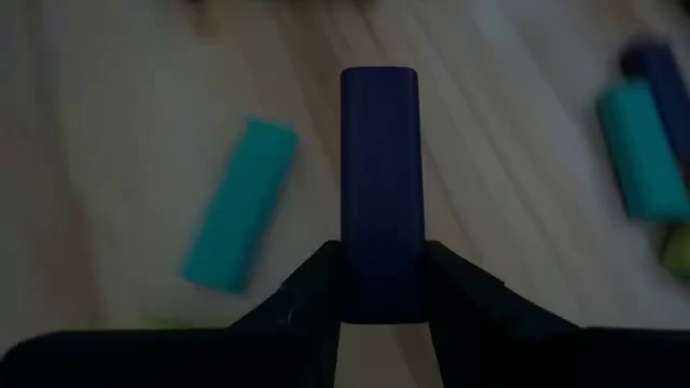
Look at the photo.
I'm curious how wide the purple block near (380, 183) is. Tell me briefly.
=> Looks like 23 mm.
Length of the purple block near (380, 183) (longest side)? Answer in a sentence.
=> It measures roughly 73 mm.
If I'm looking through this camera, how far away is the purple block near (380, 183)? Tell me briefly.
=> About 98 mm.
